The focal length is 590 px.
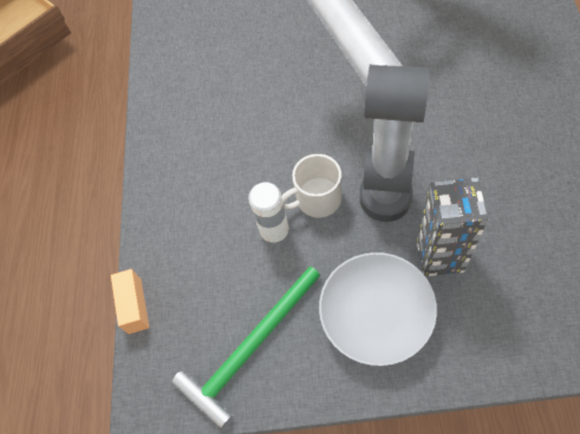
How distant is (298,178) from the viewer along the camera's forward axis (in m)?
1.07

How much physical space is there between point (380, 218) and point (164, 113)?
0.50 metres

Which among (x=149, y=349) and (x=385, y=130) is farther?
(x=149, y=349)

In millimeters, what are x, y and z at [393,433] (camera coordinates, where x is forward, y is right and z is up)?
(1703, 304, -633)

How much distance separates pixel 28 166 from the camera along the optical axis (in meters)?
2.25

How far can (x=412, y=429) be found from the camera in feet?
5.58

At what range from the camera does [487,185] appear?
1.07 metres

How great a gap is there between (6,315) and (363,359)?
1500 mm

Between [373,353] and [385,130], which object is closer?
[385,130]

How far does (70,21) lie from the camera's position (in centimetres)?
257.4

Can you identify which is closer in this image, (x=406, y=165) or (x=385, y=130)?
(x=385, y=130)

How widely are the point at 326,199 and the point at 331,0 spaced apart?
1.078 ft

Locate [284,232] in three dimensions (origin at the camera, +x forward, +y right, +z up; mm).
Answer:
(1046, -10, -28)

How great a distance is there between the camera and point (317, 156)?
1.04m

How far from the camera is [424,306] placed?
37.78 inches

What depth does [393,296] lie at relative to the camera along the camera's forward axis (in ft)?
3.26

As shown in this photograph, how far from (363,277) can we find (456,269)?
160 millimetres

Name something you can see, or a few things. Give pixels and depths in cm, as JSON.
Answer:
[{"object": "box", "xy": [450, 225], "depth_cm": 82.8}, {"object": "mug", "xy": [315, 182], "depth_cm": 110.8}, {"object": "hammer", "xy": [241, 355], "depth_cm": 95.4}, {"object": "can", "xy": [268, 211], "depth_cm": 95.3}]
